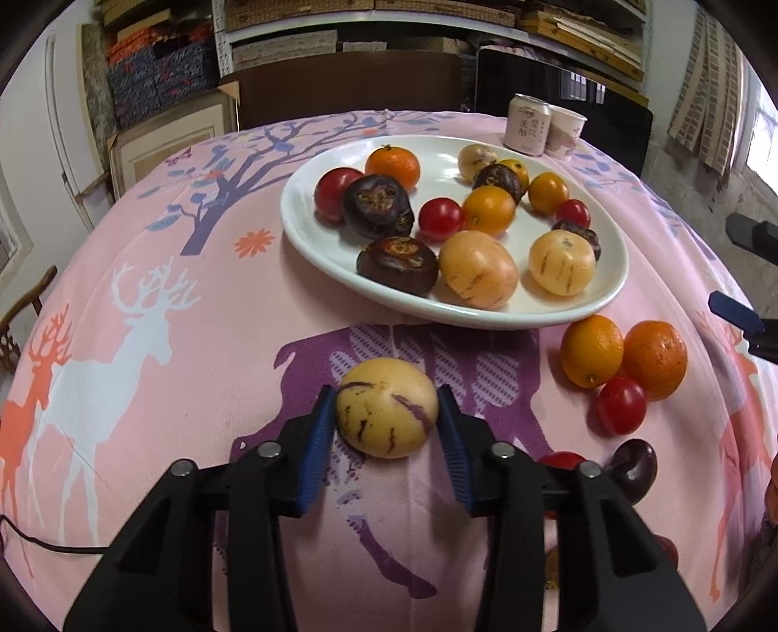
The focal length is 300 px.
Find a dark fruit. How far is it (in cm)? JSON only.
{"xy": [403, 264], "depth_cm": 13.9}
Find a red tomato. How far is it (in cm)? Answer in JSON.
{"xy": [622, 402], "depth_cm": 10.2}
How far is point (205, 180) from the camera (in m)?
0.30
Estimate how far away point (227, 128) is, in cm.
80.6
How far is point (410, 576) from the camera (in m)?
0.08
